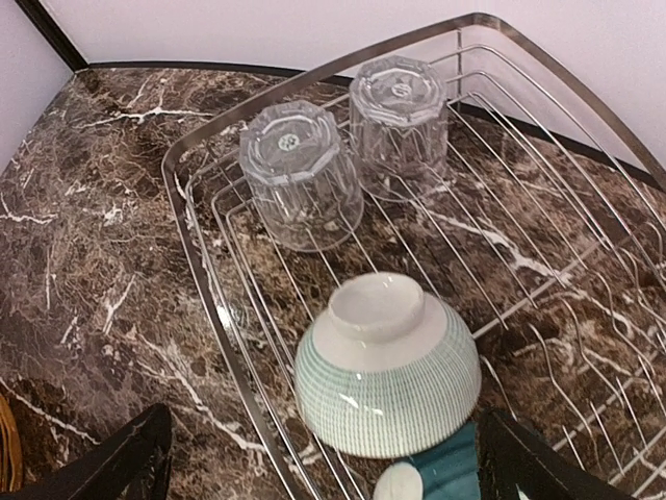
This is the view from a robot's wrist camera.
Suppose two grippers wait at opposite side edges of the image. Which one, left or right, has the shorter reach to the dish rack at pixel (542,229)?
Right
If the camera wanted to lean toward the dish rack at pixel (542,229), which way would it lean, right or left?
Right
